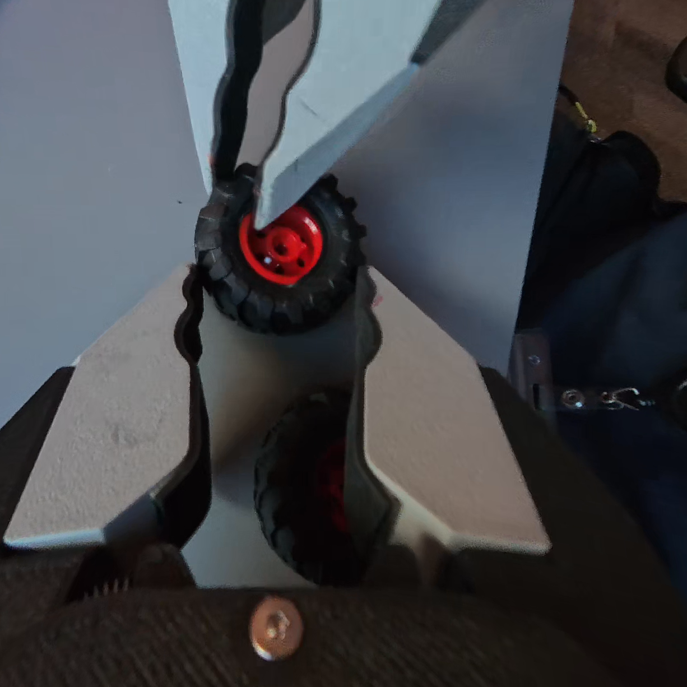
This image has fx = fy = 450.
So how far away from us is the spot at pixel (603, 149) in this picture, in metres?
about 0.35 metres

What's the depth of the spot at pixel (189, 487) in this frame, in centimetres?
about 7 centimetres

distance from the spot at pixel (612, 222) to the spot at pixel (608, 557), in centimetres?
about 33 centimetres

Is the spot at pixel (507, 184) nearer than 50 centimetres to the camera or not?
yes

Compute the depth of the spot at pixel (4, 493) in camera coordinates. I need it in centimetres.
about 6 centimetres

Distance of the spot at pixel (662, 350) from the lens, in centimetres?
about 23 centimetres

